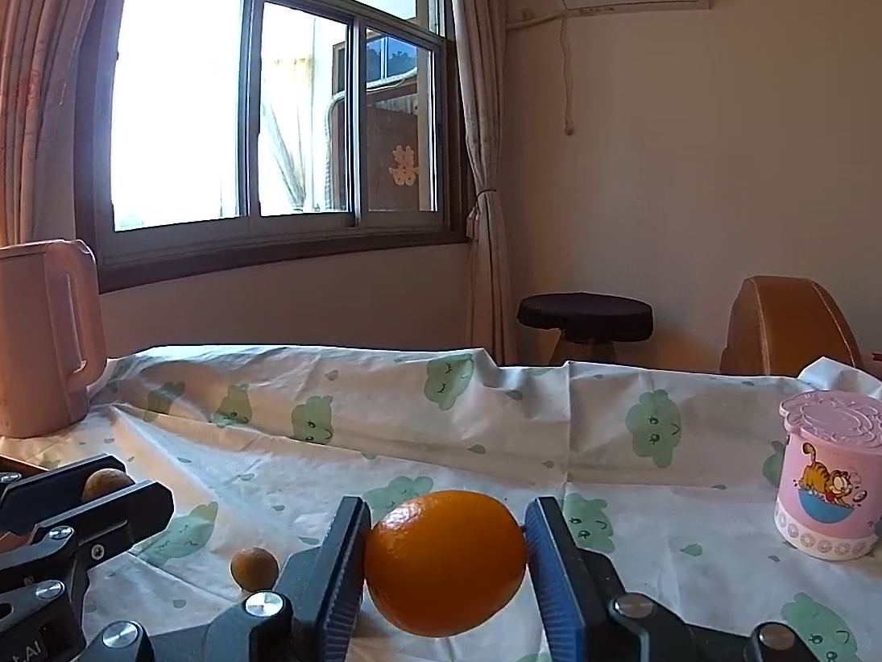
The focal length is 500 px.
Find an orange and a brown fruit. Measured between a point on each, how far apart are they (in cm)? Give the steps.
Orange: pixel (445, 560), depth ≈ 10.0 cm
Brown fruit: pixel (104, 481), depth ≈ 13.8 cm
Gap in the image plane ≈ 11.7 cm
Depth gap = 13.8 - 10.0 = 3.8 cm
Distance = √(gap in the image plane² + depth gap²) = √(11.7² + 3.8²) = 12.3 cm
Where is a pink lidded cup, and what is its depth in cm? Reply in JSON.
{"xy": [841, 484], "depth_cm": 21.1}
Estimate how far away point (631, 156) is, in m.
2.111
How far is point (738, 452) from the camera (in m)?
0.326
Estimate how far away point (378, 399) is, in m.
0.420
